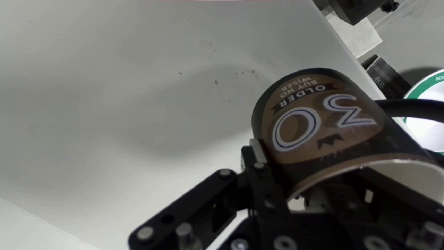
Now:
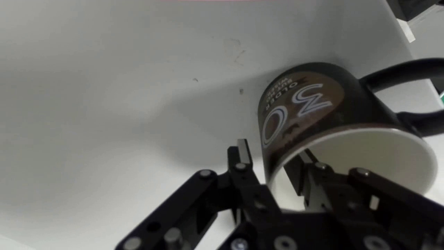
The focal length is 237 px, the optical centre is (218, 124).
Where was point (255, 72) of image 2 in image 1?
[225, 66]
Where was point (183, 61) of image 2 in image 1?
[170, 58]
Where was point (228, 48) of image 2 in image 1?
[204, 47]
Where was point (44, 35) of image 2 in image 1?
[66, 39]
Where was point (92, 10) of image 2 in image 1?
[101, 20]
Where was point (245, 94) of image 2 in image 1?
[220, 84]
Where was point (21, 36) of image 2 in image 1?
[49, 41]
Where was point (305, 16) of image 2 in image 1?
[260, 23]
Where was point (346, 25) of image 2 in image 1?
[292, 29]
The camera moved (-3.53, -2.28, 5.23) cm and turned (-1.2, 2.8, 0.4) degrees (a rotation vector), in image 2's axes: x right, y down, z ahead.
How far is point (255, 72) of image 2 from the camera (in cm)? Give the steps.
In image 1: (225, 66)
Lens distortion: small
With the camera's turn undone = (225, 66) rotated by (1.2, -2.8, -0.4) degrees = (213, 61)
Disparity in x = 213 - 255 = -42 px
Pixels from centre = 213 - 218 = -5 px
Depth = (focal length * move right - pixels from centre * move ahead) / disparity = (237 * (-3.53) - (-5) * 5.23) / (-42) = (-836.61 - (-26.15)) / (-42) = -810.46 / (-42) = 19.3 cm
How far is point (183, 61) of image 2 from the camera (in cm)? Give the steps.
In image 1: (170, 58)
Lens distortion: small
With the camera's turn undone = (170, 58) rotated by (1.2, -2.8, -0.4) degrees = (157, 52)
Disparity in x = 157 - 183 = -26 px
Pixels from centre = 157 - 218 = -61 px
Depth = (focal length * move right - pixels from centre * move ahead) / disparity = (237 * (-3.53) - (-61) * 5.23) / (-26) = (-836.61 - (-319.03)) / (-26) = -517.58 / (-26) = 19.9 cm
